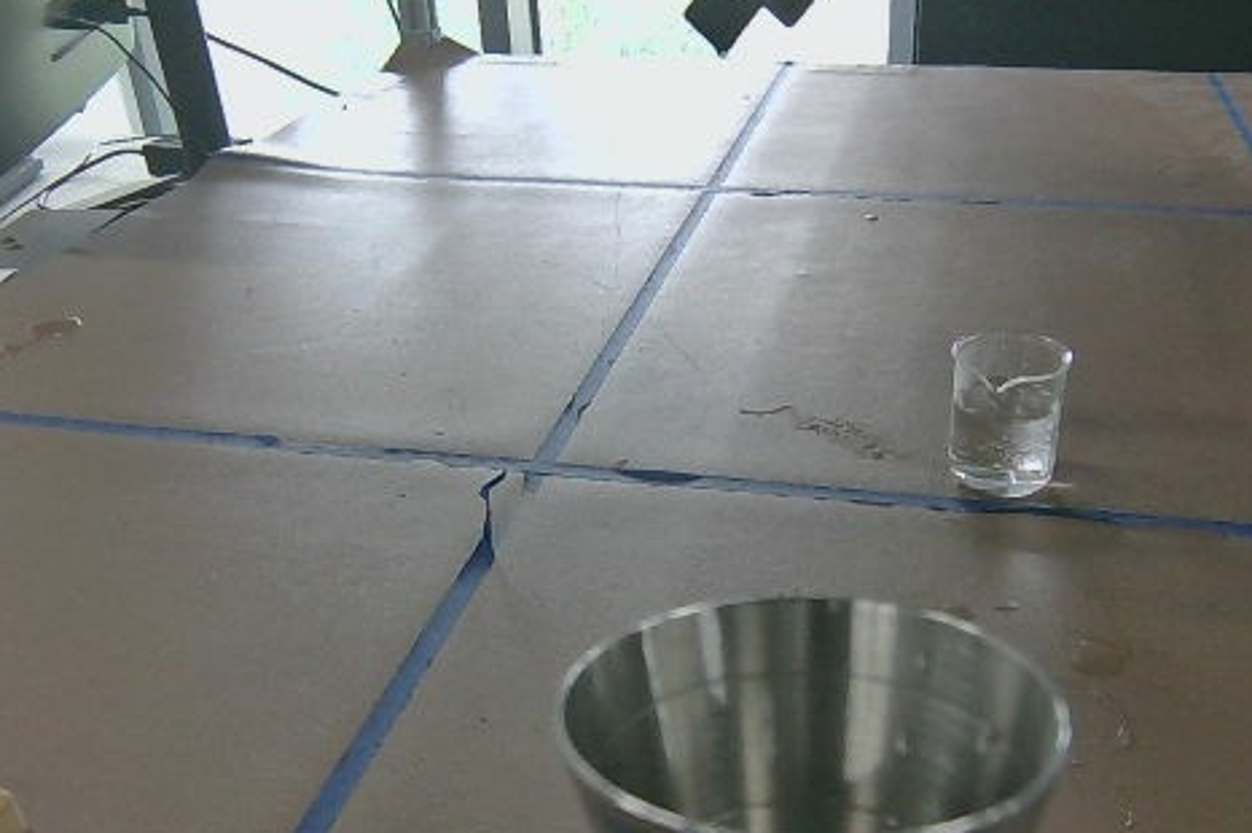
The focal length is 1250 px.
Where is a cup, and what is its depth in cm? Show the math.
Position in the image: (1008, 374)
Edge pixels: (952, 411), (1060, 415)
Apparent span = √((1060 - 952)² + (415 - 411)²) = 108 px
True span ≈ 4.5 cm
Distance = focal length × true span / apparent span = 1250 × 4.5 / 108 = 52.1 cm
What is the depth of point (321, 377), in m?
0.659
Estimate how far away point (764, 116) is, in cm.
107.3
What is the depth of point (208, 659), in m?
0.458
